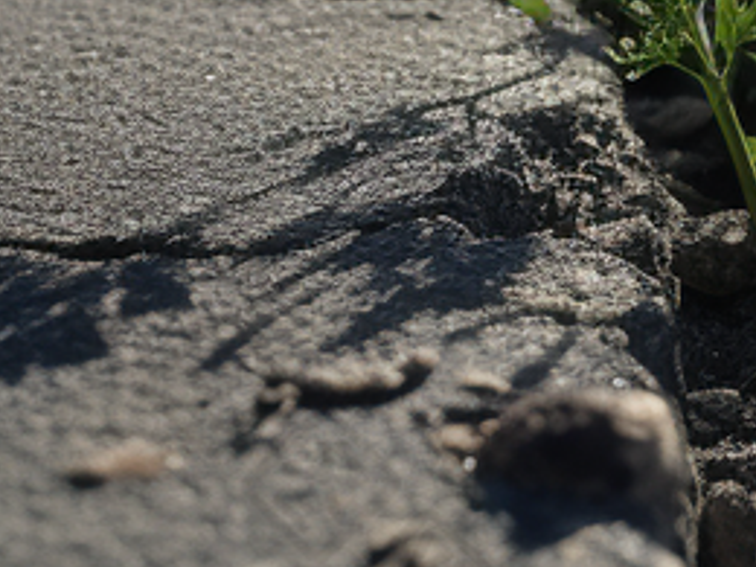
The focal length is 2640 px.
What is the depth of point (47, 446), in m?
0.433
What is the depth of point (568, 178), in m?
0.545
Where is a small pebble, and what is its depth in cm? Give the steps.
Position in the image: (594, 449)
Opposite edges: (489, 428), (687, 475)
Apparent size = √((687 − 489)² + (475 − 428)²) = 204 px
Actual size ≈ 3.3 cm
Depth = focal length × actual size / apparent size = 2640 × 3.3 / 204 = 42.7 cm
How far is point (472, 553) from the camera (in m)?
0.408
